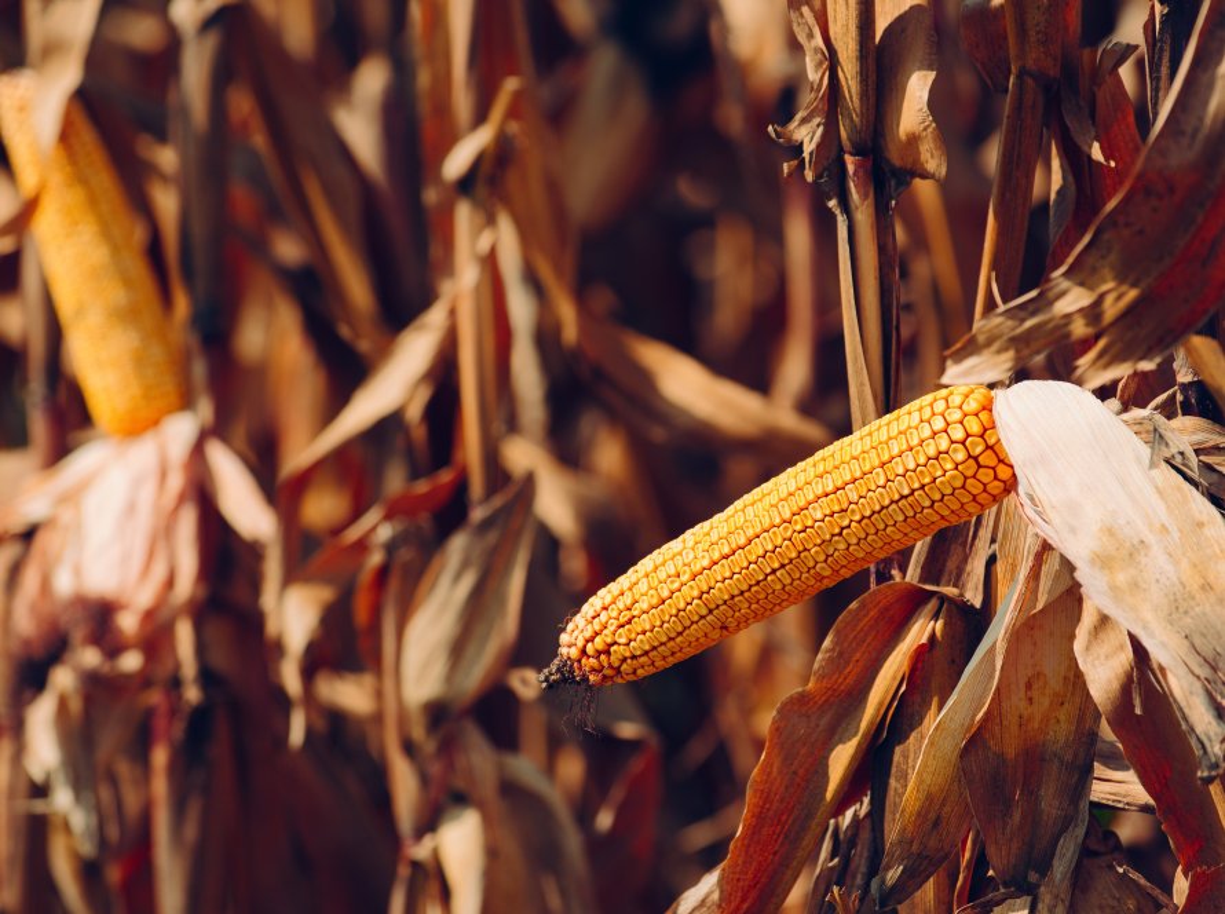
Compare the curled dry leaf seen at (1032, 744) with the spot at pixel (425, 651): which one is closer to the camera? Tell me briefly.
Should be the curled dry leaf seen at (1032, 744).
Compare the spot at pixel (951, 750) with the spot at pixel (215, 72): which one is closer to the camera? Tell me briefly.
Should be the spot at pixel (951, 750).
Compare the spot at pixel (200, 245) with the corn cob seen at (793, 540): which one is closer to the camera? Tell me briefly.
Should be the corn cob seen at (793, 540).
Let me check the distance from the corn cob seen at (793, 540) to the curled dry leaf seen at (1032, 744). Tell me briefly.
roughly 120 millimeters
